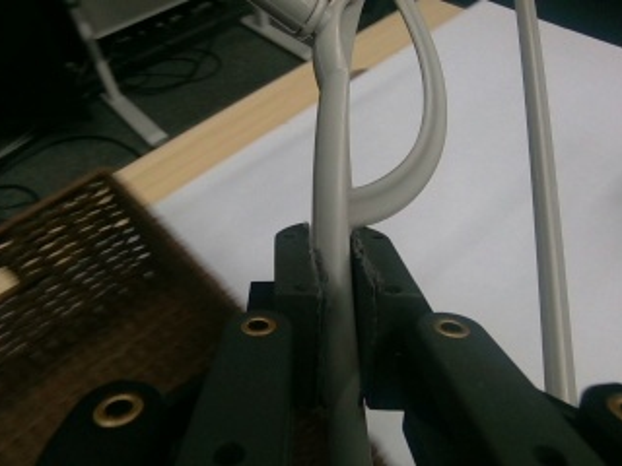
Which lies at the greater depth: the spot at x=547, y=65 or the spot at x=18, y=136?

the spot at x=18, y=136

Please give distance of the spot at x=18, y=136 from the spot at x=168, y=171.

143.2 centimeters

How far is the spot at x=117, y=84 from me, looking through this camera?

175.7 centimeters

